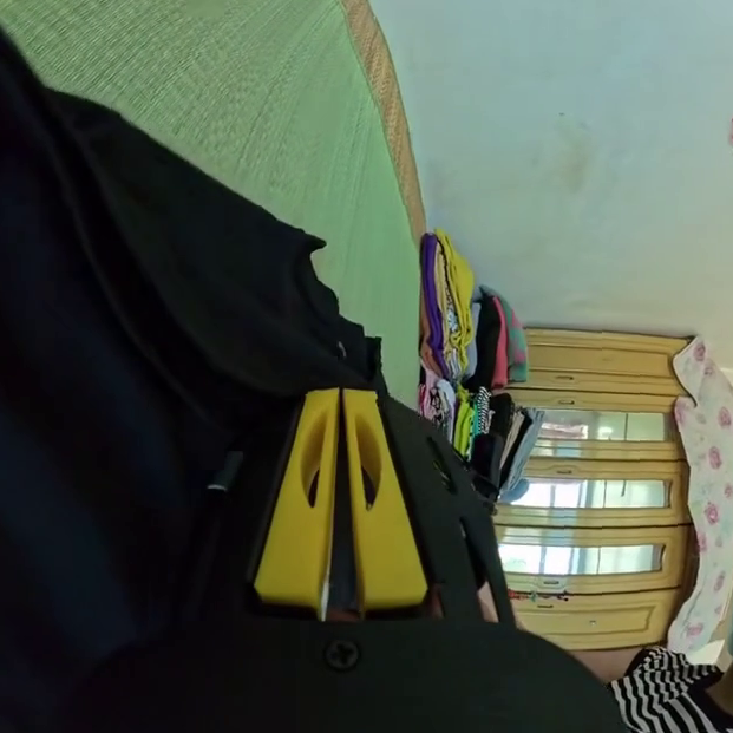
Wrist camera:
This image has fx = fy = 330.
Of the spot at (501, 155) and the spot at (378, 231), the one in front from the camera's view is the spot at (378, 231).
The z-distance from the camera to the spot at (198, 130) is 16.7cm.
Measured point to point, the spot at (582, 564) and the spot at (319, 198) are 243.7cm apart.
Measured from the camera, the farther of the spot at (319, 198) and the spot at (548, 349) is the spot at (548, 349).
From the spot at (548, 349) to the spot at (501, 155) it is 144.6cm.
